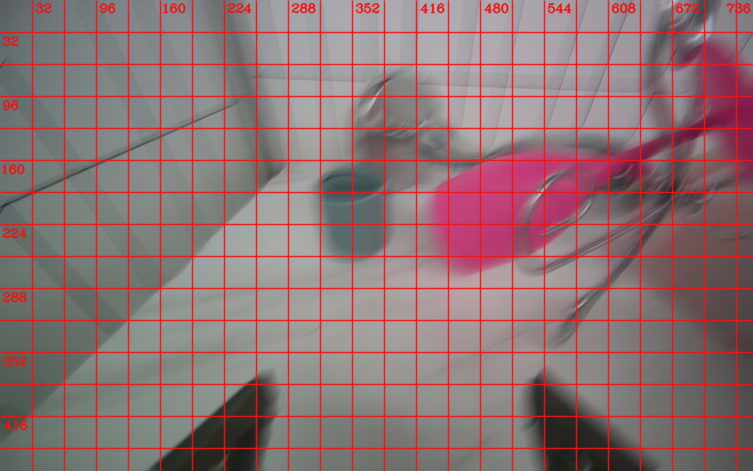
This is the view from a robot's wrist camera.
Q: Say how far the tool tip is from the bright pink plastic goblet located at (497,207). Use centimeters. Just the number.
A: 13.1
